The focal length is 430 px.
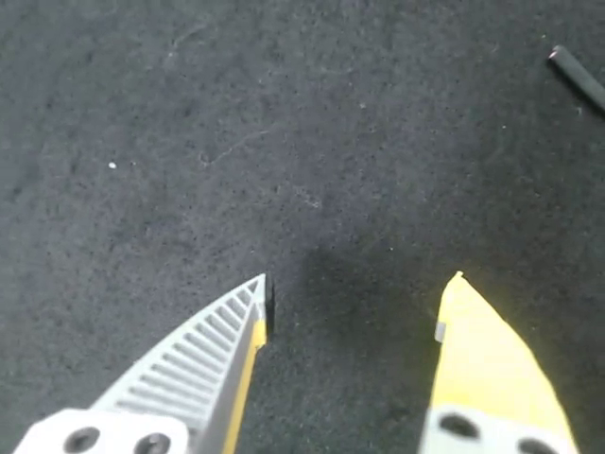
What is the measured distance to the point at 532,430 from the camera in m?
0.07

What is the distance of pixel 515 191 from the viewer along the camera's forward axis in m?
0.14

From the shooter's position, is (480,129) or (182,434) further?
(480,129)

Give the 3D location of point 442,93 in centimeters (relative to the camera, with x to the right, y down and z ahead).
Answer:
(4.8, -4.1, 13.8)

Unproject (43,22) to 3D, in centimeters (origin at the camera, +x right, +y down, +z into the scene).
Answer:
(-7.8, -6.3, 13.5)

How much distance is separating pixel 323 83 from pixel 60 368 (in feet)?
0.42

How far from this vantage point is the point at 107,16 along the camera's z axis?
13.5 cm

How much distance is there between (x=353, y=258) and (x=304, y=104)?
2.07 inches

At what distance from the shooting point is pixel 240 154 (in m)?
0.14

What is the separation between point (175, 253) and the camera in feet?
0.47

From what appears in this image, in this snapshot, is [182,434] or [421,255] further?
[421,255]

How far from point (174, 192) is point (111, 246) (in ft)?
0.09

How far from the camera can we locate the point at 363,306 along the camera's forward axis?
0.475ft

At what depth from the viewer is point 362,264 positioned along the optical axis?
0.14 m

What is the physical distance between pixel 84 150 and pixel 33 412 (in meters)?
0.09

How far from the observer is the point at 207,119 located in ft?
0.45

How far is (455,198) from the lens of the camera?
141 mm

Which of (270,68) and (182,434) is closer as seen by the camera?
(182,434)

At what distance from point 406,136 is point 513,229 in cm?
4.7

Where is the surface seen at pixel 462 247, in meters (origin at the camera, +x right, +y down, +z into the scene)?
(0.056, 0.008, 0.143)

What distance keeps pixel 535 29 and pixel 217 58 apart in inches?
3.96
